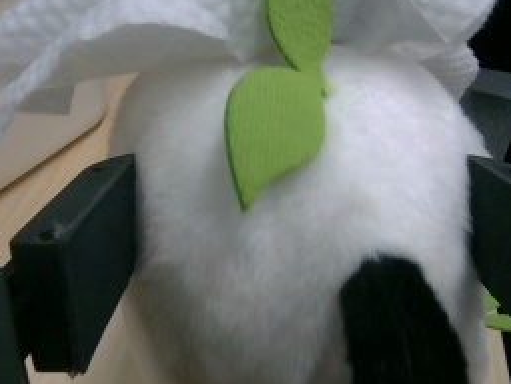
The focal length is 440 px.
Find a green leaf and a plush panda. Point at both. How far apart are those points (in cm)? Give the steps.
Green leaf: pixel (274, 121), depth ≈ 7.7 cm
Plush panda: pixel (304, 289), depth ≈ 7.2 cm
Offset across the image ≈ 2.9 cm
Depth offset = 7.7 - 7.2 = 0.5 cm
Distance = √(offset across the image² + depth offset²) = √(2.9² + 0.5²) = 2.9 cm
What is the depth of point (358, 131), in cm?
8.2
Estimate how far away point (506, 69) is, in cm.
128.9
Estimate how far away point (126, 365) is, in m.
0.252
